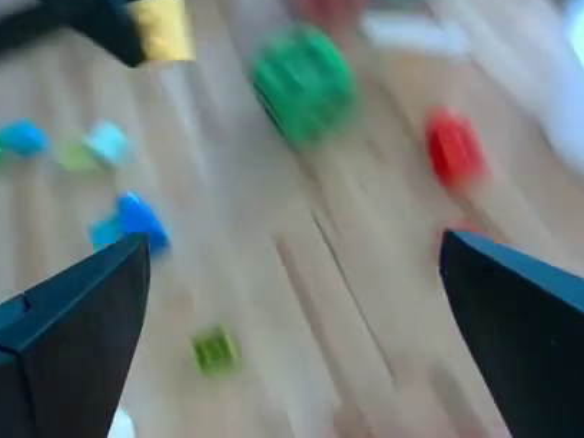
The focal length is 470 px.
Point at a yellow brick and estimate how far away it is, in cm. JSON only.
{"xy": [158, 10], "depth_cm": 22.6}
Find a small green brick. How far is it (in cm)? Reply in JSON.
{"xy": [212, 344], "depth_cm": 38.2}
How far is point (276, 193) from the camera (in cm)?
46.0
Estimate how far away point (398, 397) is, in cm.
35.5
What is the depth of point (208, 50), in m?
0.57
